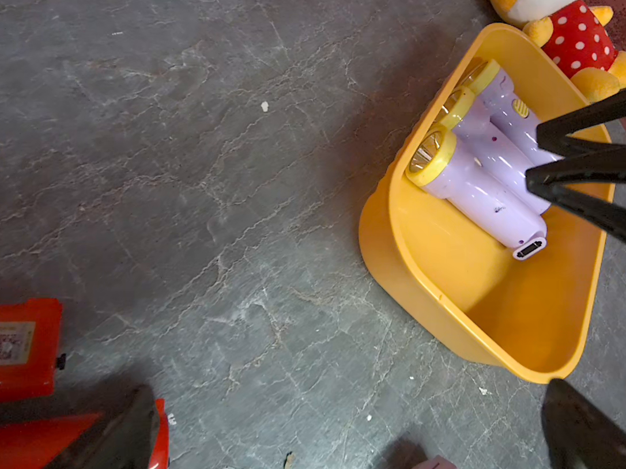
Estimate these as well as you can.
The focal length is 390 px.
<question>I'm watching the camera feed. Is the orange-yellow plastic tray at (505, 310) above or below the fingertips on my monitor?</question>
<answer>Above.</answer>
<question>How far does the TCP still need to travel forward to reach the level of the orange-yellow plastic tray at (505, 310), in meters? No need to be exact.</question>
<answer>0.16 meters.</answer>
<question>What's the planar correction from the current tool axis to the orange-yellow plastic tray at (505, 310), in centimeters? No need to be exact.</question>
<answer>12 centimeters right and 13 centimeters down.</answer>
